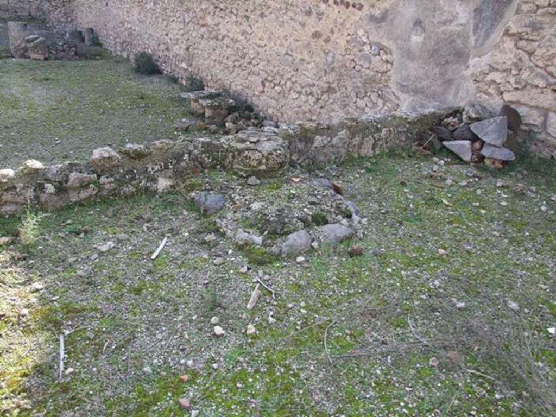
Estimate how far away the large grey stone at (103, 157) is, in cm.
382.0
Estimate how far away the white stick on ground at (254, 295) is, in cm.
288.3
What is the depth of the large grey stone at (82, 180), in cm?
372.5
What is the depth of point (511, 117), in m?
4.562
